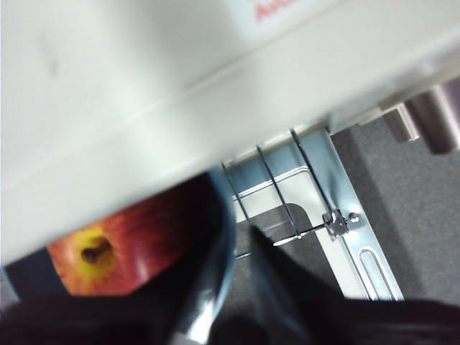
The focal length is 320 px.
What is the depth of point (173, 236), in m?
0.135
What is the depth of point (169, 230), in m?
0.134
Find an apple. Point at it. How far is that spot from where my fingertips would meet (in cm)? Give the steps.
Where the fingertips would meet: at (235, 234), depth ≈ 13.4 cm
Apple: at (111, 256), depth ≈ 14.0 cm
Ahead = object depth - fingertip depth = 14.0 - 13.4 = 0.6 cm
Right of the fingertips ≈ -5.4 cm
Down from the fingertips ≈ 1.1 cm
Distance = √(ahead² + right² + down²) = √(0.6² + (-5.4)² + 1.1²) = 5.5 cm
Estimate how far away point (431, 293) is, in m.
0.235
